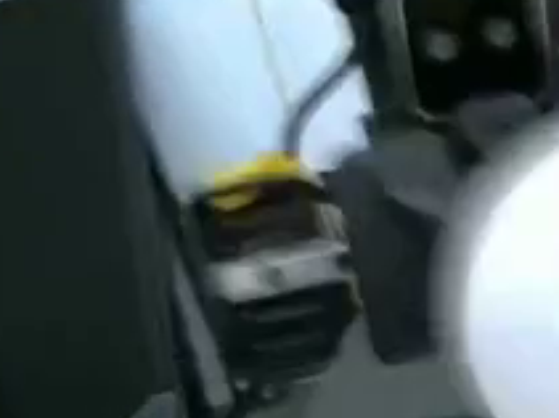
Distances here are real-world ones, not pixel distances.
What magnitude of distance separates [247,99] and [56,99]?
623 mm

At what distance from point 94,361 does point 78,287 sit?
249mm

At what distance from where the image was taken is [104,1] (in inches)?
116.50

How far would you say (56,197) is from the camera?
9.752ft

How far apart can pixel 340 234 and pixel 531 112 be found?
0.226 ft

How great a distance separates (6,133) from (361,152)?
2.944m

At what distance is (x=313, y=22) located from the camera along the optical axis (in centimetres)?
305.8

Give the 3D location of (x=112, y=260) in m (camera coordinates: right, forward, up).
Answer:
(-0.527, 2.928, -0.174)

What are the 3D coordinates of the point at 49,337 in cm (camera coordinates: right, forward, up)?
(-74.2, 297.4, -43.0)

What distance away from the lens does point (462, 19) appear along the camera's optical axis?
0.245 meters

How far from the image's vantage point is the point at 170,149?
329.9 cm

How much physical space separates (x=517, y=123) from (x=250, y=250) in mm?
83

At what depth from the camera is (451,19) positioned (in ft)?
0.803

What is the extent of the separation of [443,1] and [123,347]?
2784mm

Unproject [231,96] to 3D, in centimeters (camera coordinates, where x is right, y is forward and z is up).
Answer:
(-15.2, 316.9, 39.3)

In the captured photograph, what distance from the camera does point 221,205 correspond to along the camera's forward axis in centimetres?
24.8

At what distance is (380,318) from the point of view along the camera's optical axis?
217mm

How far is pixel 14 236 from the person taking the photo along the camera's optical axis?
9.852 feet
